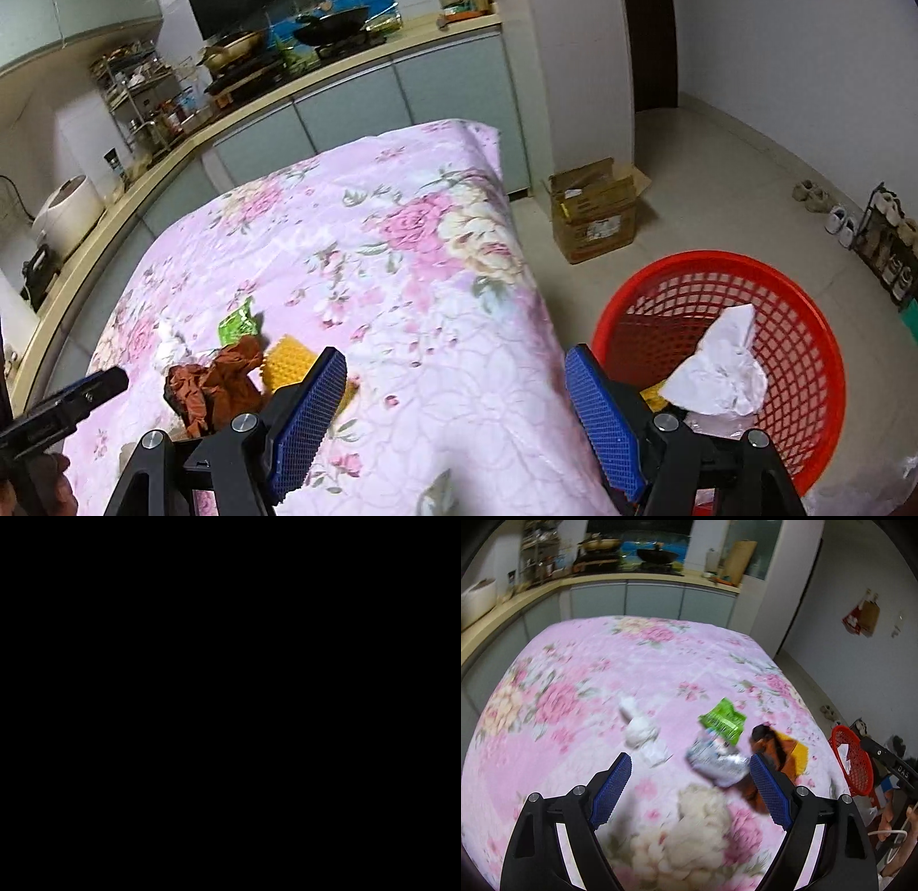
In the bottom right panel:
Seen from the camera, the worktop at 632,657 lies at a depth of 30.6 cm.
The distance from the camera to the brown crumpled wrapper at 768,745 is 17.6 cm.
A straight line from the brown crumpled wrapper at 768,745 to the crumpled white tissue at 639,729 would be 14.2 cm long.
